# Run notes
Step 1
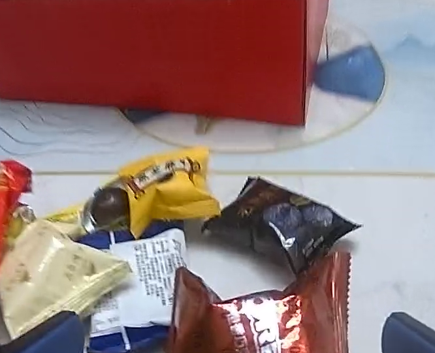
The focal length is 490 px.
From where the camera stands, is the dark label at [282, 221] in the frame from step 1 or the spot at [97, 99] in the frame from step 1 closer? dark label at [282, 221] in the frame from step 1
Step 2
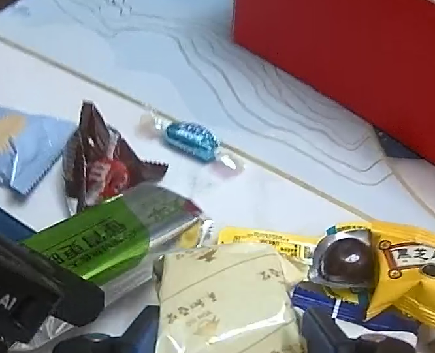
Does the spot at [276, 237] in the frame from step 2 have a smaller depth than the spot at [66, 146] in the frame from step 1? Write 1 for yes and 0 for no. 1
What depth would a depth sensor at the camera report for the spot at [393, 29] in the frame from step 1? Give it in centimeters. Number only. 45.7
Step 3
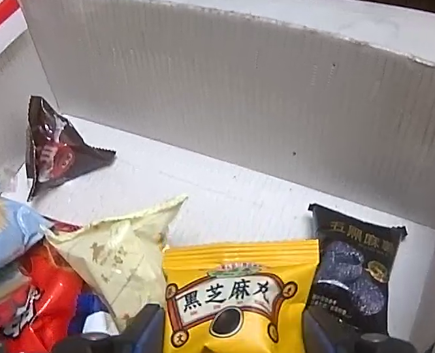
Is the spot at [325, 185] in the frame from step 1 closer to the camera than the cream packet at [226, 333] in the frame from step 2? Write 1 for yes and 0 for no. 0
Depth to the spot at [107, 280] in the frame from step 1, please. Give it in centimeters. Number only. 23.8
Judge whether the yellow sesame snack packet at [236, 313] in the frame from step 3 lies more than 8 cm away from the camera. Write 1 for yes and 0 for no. 1
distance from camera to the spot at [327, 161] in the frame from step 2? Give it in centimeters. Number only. 29.4
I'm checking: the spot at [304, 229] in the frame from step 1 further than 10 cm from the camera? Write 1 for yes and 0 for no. 1
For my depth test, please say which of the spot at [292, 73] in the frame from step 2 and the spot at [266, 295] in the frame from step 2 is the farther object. spot at [292, 73] in the frame from step 2
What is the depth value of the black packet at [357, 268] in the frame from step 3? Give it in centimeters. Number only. 21.8
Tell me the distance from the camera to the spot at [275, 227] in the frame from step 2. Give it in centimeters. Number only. 26.0
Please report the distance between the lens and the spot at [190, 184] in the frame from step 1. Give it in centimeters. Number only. 27.1
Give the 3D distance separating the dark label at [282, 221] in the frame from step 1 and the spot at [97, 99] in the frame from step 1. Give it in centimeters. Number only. 20.7
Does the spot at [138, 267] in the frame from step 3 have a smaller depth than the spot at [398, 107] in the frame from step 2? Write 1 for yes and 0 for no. 1
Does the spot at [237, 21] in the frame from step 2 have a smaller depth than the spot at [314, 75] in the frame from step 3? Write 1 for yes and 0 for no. 0
